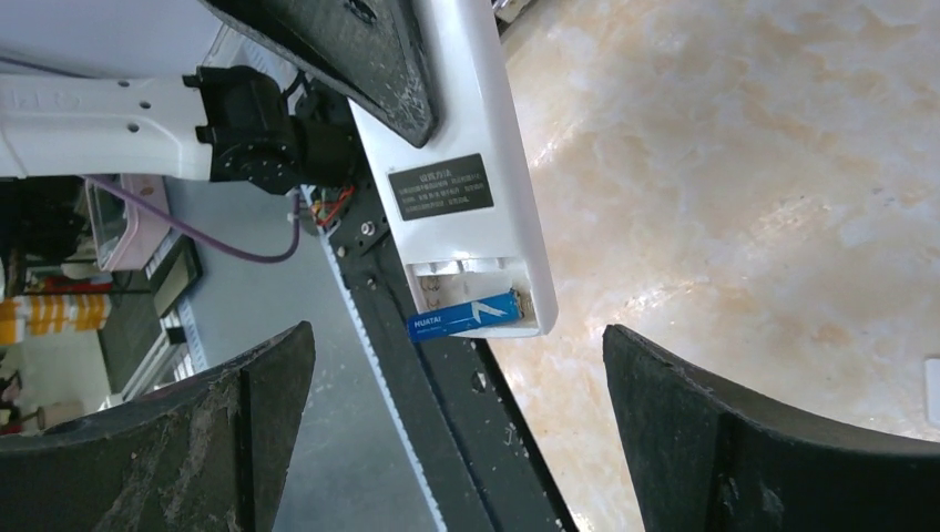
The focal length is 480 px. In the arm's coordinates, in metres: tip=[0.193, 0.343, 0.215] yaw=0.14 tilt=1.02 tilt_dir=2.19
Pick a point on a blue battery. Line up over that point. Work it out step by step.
Blue battery: at (491, 310)
Where the gripper would land: (502, 326)
Gap right in the image ≈ -0.002 m
Gap up in the image ≈ 0.006 m
Image right, in the arm's axes = (cos(yaw), sin(yaw)) = (cos(0.14), sin(0.14)) = (0.990, 0.140)
Image up, in the arm's axes = (-sin(yaw), cos(yaw)) = (-0.140, 0.990)
Move = gap right × image right + gap up × image up = -0.002 × (0.990, 0.140) + 0.006 × (-0.140, 0.990) = (-0.003, 0.006) m
New position = tip + move = (0.193, 0.343) + (-0.003, 0.006) = (0.190, 0.349) m
Length of the move = √((-0.003)² + 0.006²) = 0.007 m
Lined up before the move (within 0.02 m)? 0.007 < 0.02, so yes
